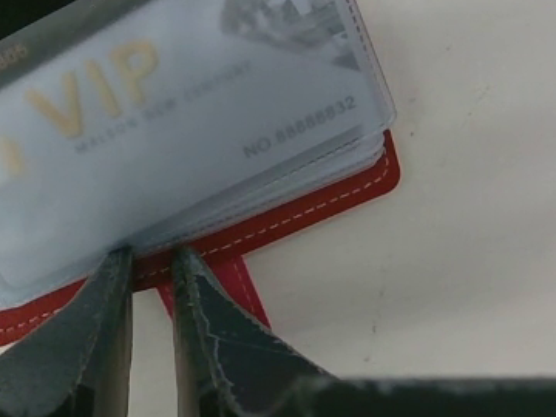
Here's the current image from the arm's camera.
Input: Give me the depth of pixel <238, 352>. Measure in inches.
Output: I'd estimate 3.5 inches.
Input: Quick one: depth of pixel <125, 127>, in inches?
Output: Somewhere near 5.1 inches.
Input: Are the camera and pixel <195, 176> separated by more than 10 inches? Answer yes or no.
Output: no
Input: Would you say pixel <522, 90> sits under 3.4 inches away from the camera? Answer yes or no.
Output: no
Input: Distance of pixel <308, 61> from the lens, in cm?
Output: Maybe 13.5 centimeters.
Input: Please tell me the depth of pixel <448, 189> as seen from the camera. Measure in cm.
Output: About 16.7 centimeters from the camera.
